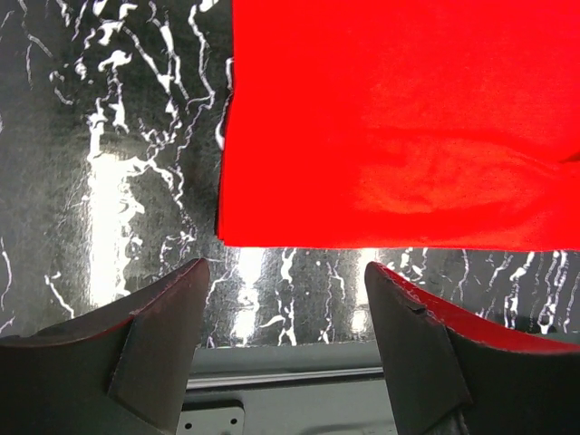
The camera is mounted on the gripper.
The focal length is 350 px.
The depth of the red t-shirt located at 400,118 is 323 mm.
The depth of the point at 483,236 is 375 mm.
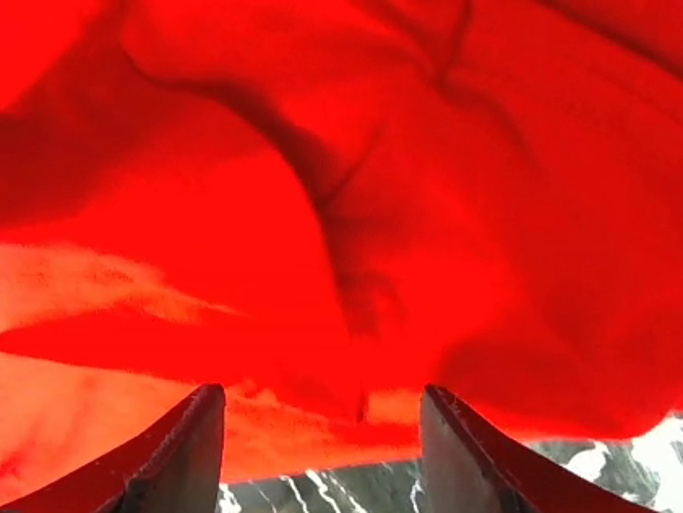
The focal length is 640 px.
The depth of the rumpled red t-shirt located at 372,164 is 135 mm.
The depth of the point at 283,83 is 132 mm.
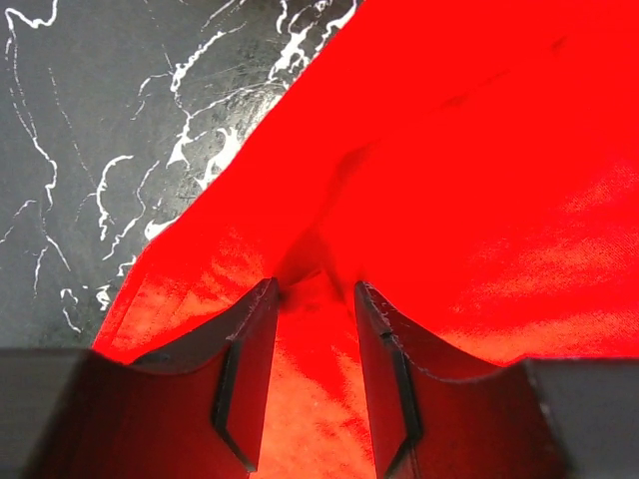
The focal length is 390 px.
The depth of the red cloth located at 449,150 is 130 mm.
The depth of the point at 171,39 is 132 mm.
